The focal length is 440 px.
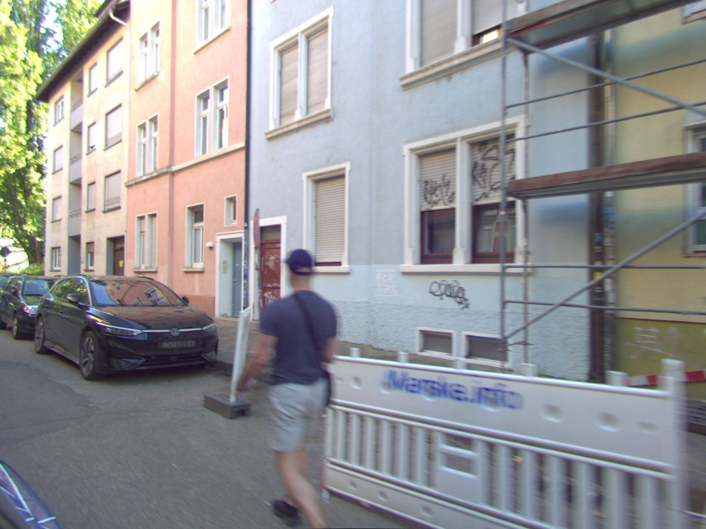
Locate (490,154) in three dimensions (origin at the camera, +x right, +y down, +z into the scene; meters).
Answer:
(2.18, -1.68, 6.91)

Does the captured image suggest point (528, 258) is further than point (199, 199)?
No

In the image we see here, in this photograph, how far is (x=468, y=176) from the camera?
23.0 feet

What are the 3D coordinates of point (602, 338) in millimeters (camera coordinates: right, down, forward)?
(3294, 954, 5761)

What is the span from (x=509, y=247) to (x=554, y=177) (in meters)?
1.68

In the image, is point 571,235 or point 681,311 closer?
point 681,311

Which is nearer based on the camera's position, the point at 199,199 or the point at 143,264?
the point at 199,199

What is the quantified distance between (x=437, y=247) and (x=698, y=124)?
13.8 ft

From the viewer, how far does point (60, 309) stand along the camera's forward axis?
766cm

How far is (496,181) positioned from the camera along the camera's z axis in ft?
22.3

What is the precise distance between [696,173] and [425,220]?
3.97 meters

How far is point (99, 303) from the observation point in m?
6.80

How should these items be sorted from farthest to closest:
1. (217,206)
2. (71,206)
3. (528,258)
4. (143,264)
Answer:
(71,206)
(143,264)
(217,206)
(528,258)

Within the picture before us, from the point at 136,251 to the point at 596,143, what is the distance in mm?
15779

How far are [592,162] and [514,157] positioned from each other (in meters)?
1.00

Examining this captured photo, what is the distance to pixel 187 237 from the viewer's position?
46.4 feet

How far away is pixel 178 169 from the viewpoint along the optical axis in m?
14.4

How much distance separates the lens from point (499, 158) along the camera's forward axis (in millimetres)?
6754

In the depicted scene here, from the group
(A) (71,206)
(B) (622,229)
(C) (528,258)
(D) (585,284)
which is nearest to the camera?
(D) (585,284)

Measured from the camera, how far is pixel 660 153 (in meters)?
5.29

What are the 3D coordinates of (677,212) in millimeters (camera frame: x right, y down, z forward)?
(3865, -606, 5176)

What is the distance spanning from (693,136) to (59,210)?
2895 cm

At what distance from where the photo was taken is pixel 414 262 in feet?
25.3
